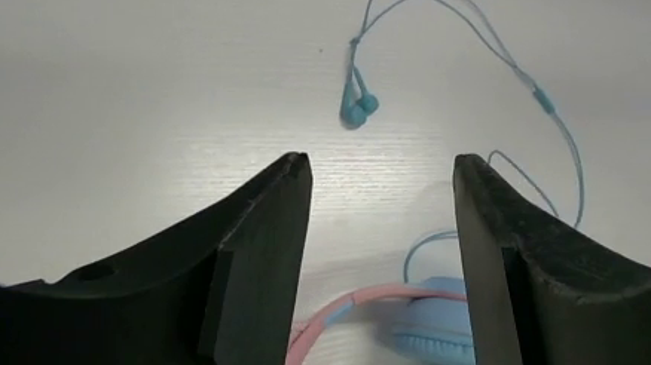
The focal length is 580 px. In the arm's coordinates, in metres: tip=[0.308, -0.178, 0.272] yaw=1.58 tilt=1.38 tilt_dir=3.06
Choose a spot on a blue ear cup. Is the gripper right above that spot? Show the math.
Blue ear cup: at (433, 325)
Spot straight below the gripper: (214, 297)
Gap right in the image ≈ 0.125 m
Gap up in the image ≈ -0.016 m
Image right, in the arm's axes = (cos(yaw), sin(yaw)) = (cos(1.58), sin(1.58)) = (-0.009, 1.000)
Image up, in the arm's axes = (-sin(yaw), cos(yaw)) = (-1.000, -0.009)
Move = gap right * image right + gap up * image up = 0.125 * (-0.009, 1.000) + (-0.016) * (-1.000, -0.009) = (0.015, 0.125) m
New position = tip + move = (0.308, -0.178) + (0.015, 0.125) = (0.323, -0.053) m
Length of the move = sqrt(0.015^2 + 0.125^2) = 0.126 m
Lined up (within 0.02 m)? 0.126 >= 0.02, so no
